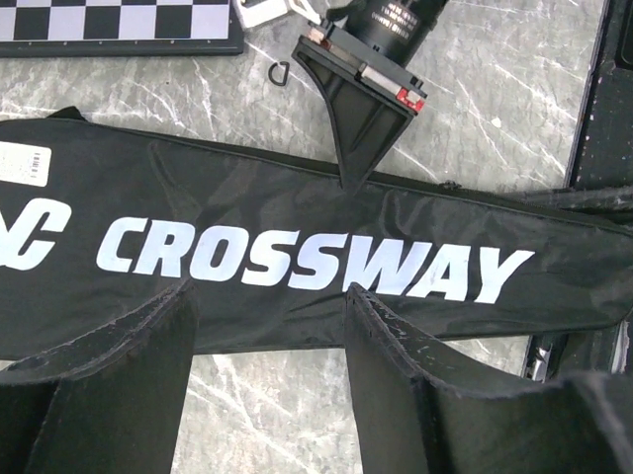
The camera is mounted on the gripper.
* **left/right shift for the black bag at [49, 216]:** 0.224 m to the left.
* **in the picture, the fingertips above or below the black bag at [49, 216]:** Below.
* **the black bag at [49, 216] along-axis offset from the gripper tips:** 0.190 m.
